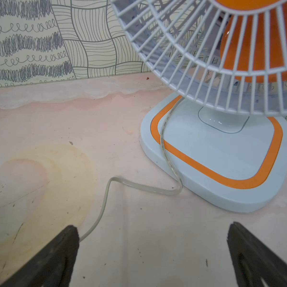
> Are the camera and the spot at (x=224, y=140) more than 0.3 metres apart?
Nope.
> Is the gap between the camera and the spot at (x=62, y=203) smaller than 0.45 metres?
Yep.
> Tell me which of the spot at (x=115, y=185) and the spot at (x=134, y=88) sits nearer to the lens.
The spot at (x=115, y=185).
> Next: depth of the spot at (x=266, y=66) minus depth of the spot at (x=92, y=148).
-0.143 metres.
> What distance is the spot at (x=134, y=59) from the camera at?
0.401 metres.
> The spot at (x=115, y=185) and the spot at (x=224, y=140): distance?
0.153 metres.
